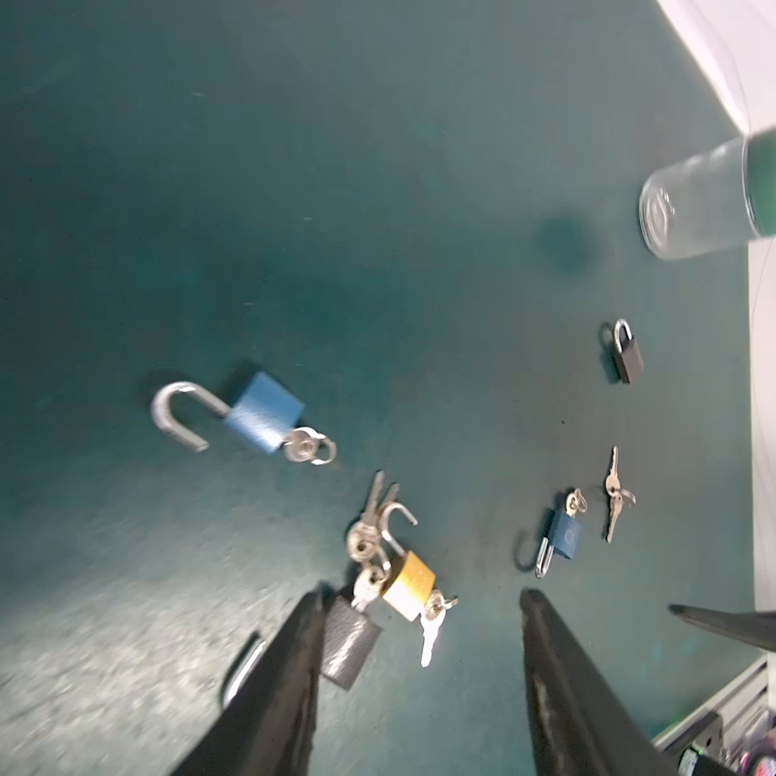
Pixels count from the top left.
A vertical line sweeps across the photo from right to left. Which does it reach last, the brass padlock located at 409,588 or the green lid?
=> The brass padlock.
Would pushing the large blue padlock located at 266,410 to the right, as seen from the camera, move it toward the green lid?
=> Yes.
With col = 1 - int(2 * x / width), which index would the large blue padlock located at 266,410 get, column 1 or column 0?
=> Column 1.
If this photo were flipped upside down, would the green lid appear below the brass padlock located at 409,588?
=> Yes.
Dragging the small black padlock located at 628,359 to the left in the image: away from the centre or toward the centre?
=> Toward the centre.
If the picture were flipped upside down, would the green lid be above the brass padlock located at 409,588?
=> No.
